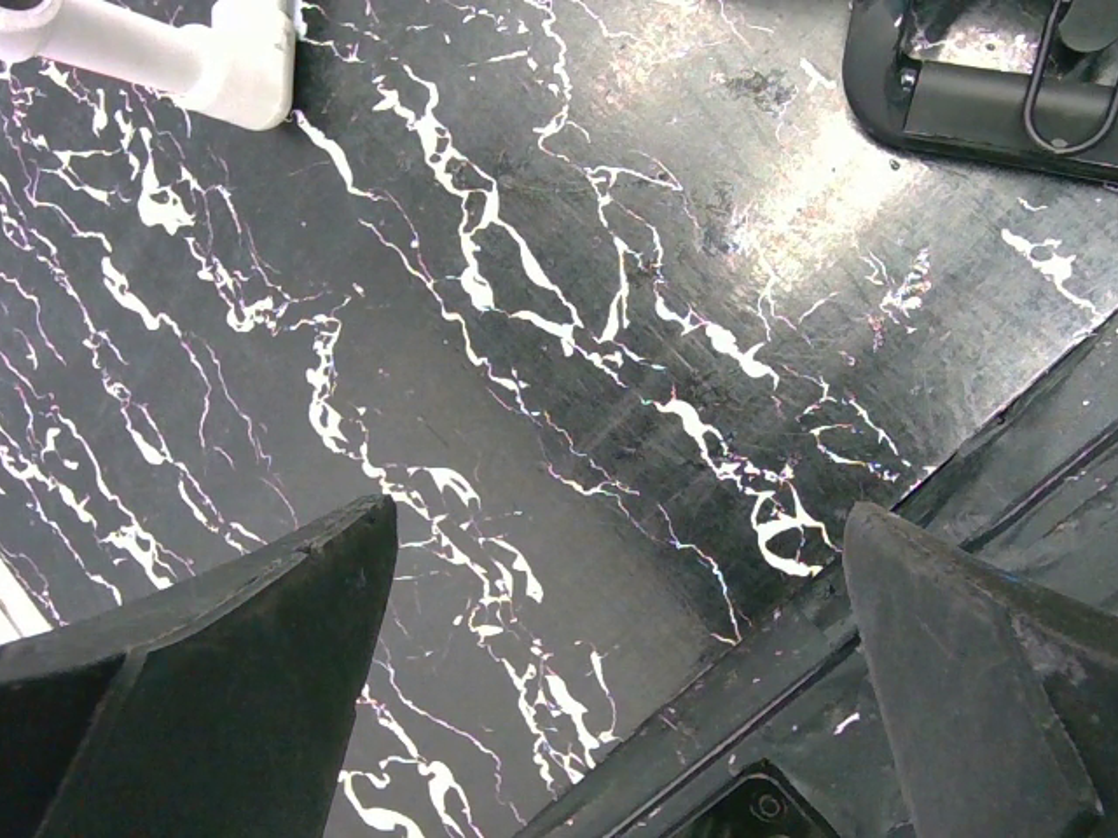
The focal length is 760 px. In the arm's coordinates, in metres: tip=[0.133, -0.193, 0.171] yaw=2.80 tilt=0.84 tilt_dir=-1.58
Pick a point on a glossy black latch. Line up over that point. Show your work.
Glossy black latch: pixel (1103, 131)
Going straight down, the gripper lands at: (758, 438)
Offset right in the picture ≈ 0.107 m
Offset up in the picture ≈ 0.100 m
Picture right, in the arm's axes = (cos(yaw), sin(yaw)) = (cos(2.80), sin(2.80)) = (-0.942, 0.335)
Picture up, in the arm's axes = (-sin(yaw), cos(yaw)) = (-0.335, -0.942)
Move = offset right × picture right + offset up × picture up = 0.107 × (-0.942, 0.335) + 0.100 × (-0.335, -0.942) = (-0.134, -0.058) m
New position = tip + move = (0.133, -0.193) + (-0.134, -0.058) = (-0.001, -0.251) m
Distance to move = √((-0.134)² + (-0.058)²) = 0.146 m
Already lined up (within 0.02 m)? 0.146 ≥ 0.02, so no
